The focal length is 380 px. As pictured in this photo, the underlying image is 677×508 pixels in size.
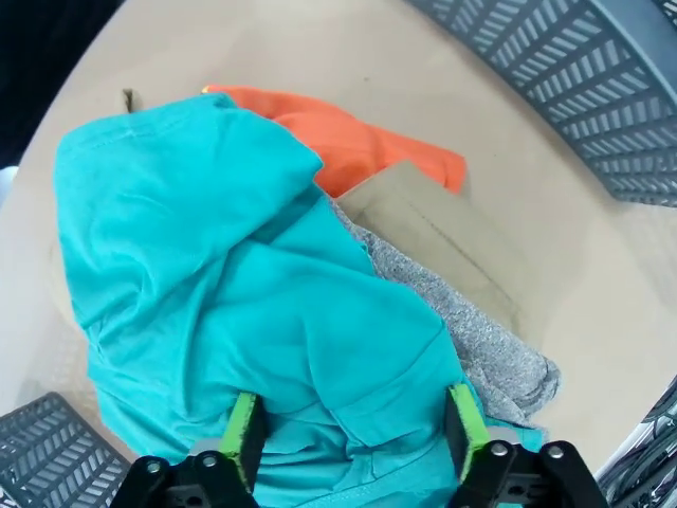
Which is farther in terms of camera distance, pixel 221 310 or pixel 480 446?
pixel 221 310

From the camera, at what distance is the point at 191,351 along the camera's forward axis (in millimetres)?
132

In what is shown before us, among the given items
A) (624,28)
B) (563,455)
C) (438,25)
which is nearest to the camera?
(563,455)

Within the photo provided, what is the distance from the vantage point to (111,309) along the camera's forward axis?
13.4cm

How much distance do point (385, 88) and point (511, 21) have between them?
9.4cm

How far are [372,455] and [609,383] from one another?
0.256 meters

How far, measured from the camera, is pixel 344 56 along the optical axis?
227 millimetres

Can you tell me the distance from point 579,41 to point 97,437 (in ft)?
1.479

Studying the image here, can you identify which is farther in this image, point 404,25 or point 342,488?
point 404,25

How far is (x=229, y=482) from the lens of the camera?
8.4 centimetres

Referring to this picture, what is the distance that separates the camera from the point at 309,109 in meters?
0.195

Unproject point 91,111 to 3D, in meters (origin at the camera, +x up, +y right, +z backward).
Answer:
(0.123, -0.194, -0.231)

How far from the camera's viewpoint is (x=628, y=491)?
411 millimetres

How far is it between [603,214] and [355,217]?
0.198 m

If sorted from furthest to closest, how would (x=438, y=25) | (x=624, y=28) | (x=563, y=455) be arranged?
(x=438, y=25), (x=624, y=28), (x=563, y=455)

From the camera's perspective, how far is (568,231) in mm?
244

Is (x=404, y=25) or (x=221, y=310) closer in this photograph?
(x=221, y=310)

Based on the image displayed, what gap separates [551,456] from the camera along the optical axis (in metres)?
0.081

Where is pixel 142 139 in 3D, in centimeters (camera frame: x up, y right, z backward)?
(5.4, -8.3, -13.6)

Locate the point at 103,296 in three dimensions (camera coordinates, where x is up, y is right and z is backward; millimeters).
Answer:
(-11, -98, -134)

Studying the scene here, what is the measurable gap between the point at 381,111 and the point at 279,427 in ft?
0.643

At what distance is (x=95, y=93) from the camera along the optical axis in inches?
9.02

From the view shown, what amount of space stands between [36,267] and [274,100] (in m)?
0.251
